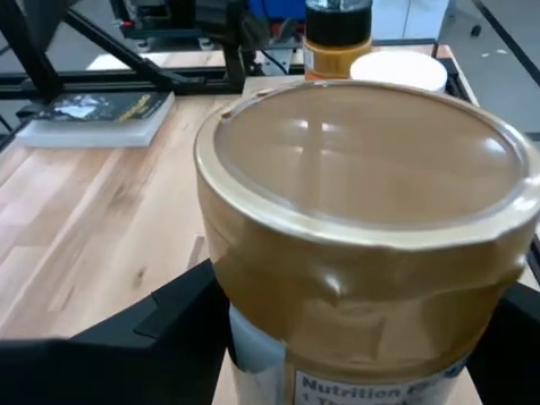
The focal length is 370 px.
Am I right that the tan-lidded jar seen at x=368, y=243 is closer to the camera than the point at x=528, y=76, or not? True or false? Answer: True.
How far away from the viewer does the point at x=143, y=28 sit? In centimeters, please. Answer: From the viewpoint of this photo, the point at x=143, y=28 is 260.2 centimeters away.
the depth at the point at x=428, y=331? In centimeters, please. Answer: In this image, the depth of the point at x=428, y=331 is roughly 5.8 centimeters.
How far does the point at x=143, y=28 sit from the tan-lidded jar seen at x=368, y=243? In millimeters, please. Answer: The segment joining the tan-lidded jar seen at x=368, y=243 and the point at x=143, y=28 has a length of 2947 millimeters.
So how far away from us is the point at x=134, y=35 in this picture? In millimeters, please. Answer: The point at x=134, y=35 appears at a camera distance of 2560 millimeters.
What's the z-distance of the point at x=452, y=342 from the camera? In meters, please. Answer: From where the picture was taken, the point at x=452, y=342 is about 0.062 meters away.
